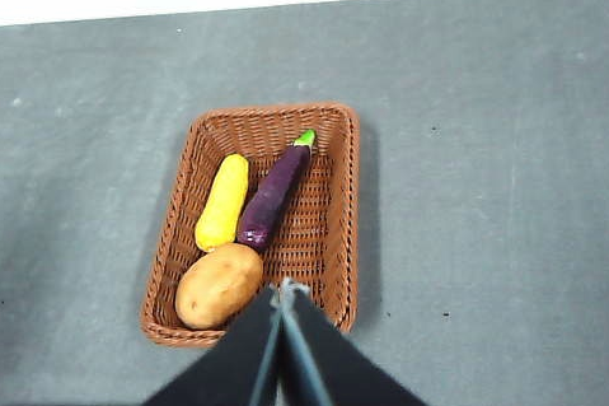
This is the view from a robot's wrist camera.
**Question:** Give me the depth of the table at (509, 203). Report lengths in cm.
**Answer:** 60.6 cm

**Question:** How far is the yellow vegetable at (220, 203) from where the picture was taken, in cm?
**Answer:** 58.8 cm

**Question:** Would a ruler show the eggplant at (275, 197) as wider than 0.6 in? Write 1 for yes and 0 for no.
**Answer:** 1

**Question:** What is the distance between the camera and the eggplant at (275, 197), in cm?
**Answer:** 59.0 cm

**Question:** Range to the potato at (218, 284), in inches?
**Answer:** 20.3 in

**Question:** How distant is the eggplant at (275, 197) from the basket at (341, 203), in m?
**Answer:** 0.070 m

